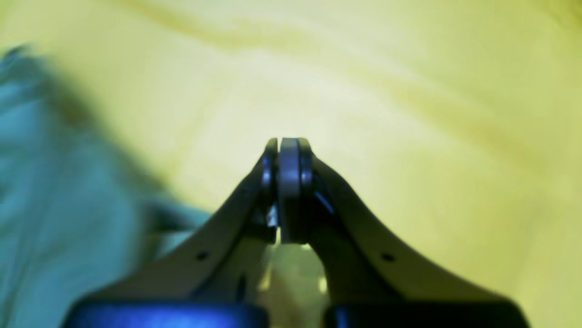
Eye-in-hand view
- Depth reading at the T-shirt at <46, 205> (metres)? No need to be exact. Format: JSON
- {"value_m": 0.17}
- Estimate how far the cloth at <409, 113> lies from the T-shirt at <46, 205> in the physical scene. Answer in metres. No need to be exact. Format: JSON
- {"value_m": 0.27}
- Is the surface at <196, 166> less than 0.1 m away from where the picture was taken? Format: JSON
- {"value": false}
